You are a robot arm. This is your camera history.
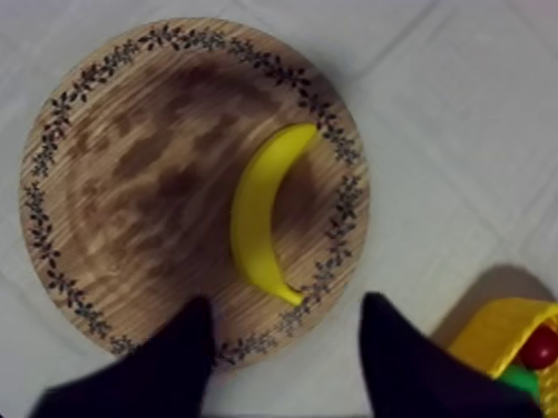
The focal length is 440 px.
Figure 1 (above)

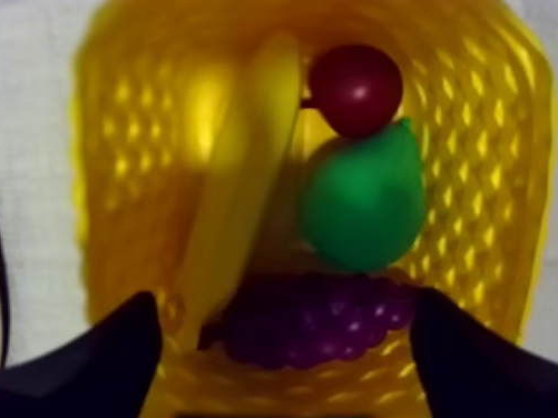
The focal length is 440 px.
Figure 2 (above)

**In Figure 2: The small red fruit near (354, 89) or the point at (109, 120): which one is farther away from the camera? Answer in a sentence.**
In terms of distance to the camera, between the small red fruit near (354, 89) and the point at (109, 120) the larger belongs to the small red fruit near (354, 89).

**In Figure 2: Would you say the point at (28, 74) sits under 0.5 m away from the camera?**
yes

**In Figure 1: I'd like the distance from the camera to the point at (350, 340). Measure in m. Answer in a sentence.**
In camera coordinates, the point at (350, 340) has a depth of 0.371 m.

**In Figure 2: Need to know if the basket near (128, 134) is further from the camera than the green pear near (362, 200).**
no

